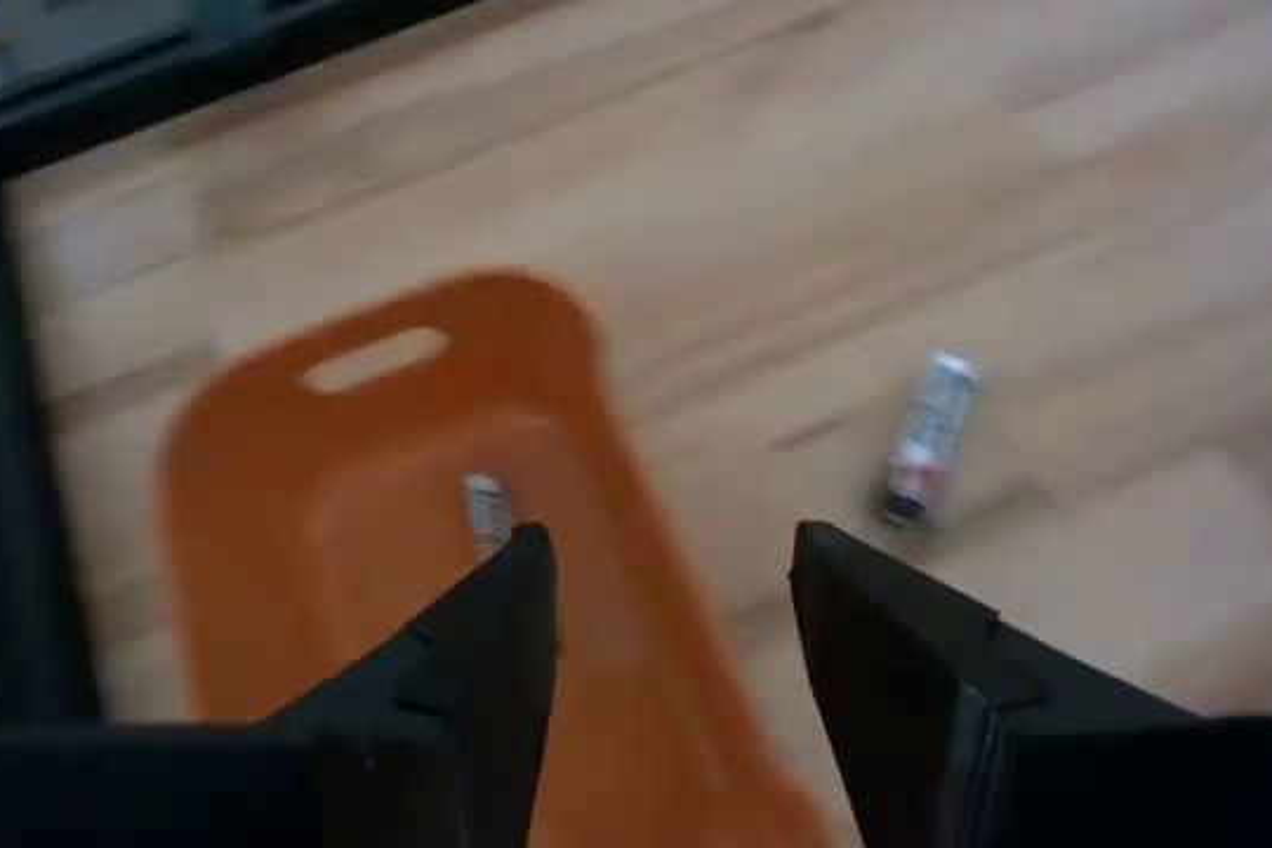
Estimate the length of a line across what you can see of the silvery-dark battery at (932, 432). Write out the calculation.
Real size ~ 5.2 cm
Edges: (893, 524), (964, 360)
Apparent size = sqrt((964 - 893)**2 + (524 - 360)**2) = 179 px
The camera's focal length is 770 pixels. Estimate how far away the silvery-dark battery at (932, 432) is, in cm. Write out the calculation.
Depth = focal length * real size / apparent size = 770 * 5.2 / 179 = 22.4 cm
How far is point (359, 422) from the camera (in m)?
0.209
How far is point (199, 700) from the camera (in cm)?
15.5
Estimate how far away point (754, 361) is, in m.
0.230
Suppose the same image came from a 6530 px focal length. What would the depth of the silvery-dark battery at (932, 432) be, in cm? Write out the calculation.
Depth = focal length * real size / apparent size = 6530 * 5.2 / 179 = 189.7 cm
